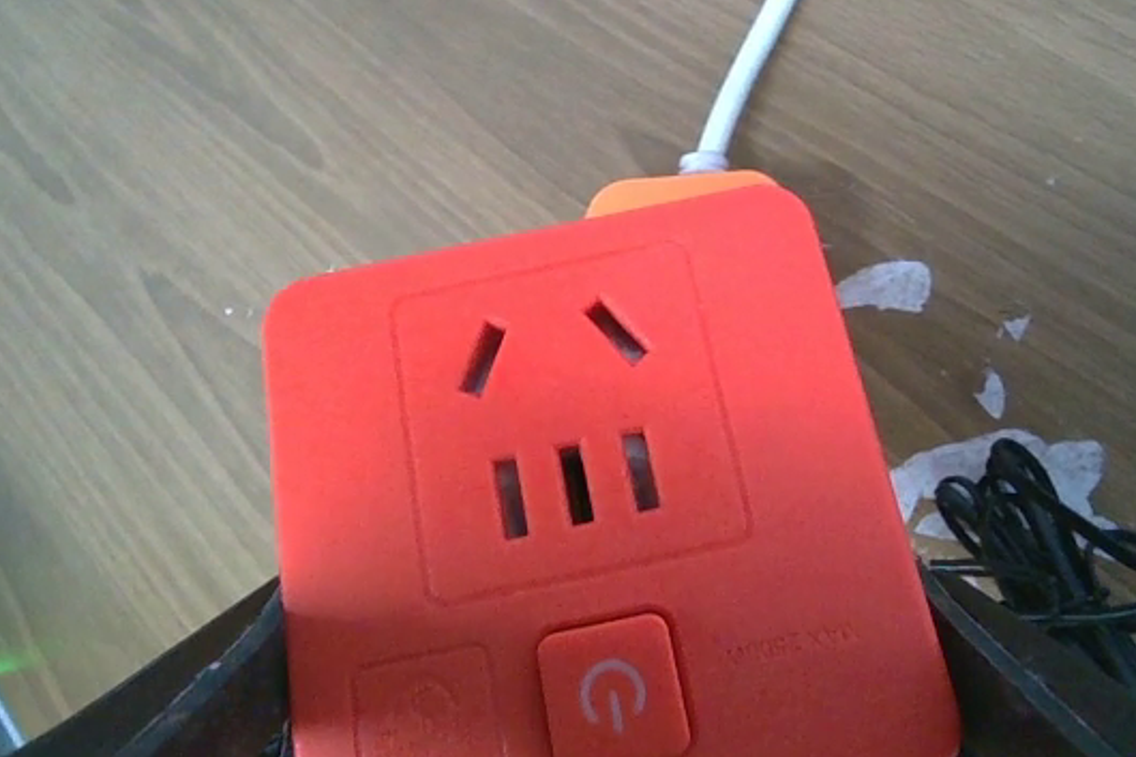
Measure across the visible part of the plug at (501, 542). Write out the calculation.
Real size ≈ 5.8 cm
Edge pixels: (283, 587), (883, 464)
Size in the image = sqrt((883 - 283)^2 + (587 - 464)^2) = 612 px
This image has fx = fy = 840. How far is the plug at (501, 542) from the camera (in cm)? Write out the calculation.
Depth = focal length * real size / size in the image = 840 * 5.8 / 612 = 8.0 cm
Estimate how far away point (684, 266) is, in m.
0.09
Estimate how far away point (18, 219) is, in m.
0.32
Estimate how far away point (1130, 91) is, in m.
0.20
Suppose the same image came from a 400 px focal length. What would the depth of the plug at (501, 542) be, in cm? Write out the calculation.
Depth = focal length * real size / size in the image = 400 * 5.8 / 612 = 3.8 cm
